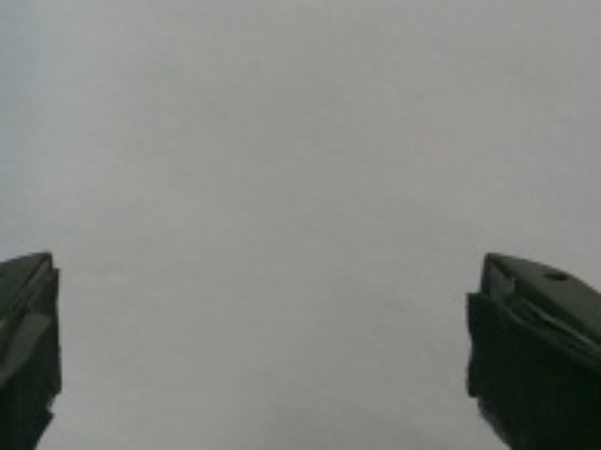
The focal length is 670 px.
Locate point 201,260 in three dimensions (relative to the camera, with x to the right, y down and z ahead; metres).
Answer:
(-0.025, 0.009, 0.169)

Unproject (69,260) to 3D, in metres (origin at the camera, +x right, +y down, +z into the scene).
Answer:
(-0.060, 0.009, 0.167)

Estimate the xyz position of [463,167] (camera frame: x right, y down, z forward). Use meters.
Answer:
(0.042, -0.015, 0.183)

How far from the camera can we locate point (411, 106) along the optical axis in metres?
0.191

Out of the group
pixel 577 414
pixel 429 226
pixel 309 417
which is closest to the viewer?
pixel 577 414

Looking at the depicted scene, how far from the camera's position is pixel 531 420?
0.287 feet

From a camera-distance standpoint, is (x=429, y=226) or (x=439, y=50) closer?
(x=429, y=226)

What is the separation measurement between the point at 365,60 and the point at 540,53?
0.158 feet

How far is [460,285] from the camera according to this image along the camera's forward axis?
170 mm

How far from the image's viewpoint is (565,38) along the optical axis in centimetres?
20.2

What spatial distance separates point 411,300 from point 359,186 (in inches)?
1.30

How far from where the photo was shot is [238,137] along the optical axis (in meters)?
0.184

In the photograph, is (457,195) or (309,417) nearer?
(309,417)

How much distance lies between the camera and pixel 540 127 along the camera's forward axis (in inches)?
7.45

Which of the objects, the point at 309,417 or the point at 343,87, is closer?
the point at 309,417

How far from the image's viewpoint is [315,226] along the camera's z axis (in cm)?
17.4

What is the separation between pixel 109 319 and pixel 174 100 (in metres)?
0.066

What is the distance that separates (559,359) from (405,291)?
8.7 centimetres

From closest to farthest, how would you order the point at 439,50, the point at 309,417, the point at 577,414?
the point at 577,414, the point at 309,417, the point at 439,50

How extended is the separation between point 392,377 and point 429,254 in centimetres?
3.3

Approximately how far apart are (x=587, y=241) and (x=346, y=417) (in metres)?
0.075

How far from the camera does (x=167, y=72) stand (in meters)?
0.192

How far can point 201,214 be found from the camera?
17.4 centimetres
